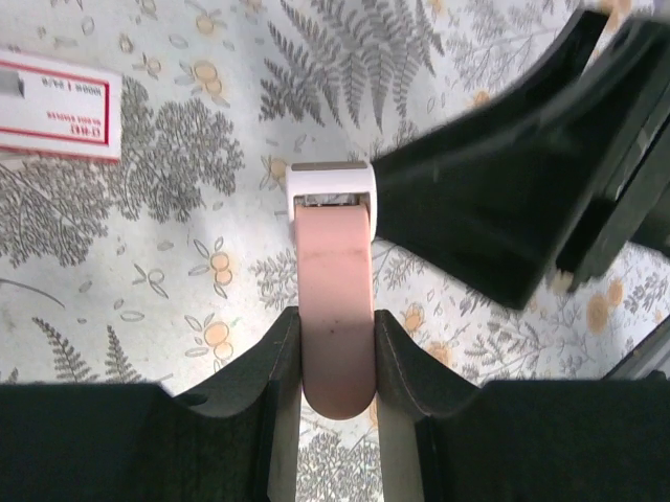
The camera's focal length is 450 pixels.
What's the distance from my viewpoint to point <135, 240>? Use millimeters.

The depth is 211 mm.

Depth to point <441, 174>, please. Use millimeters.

That's 162 mm.

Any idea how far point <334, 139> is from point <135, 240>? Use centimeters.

About 12.5 cm.

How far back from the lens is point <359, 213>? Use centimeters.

13.1 cm, roughly.

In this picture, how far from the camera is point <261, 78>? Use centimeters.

I'd say 24.5 cm.

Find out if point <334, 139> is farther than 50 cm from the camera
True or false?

false

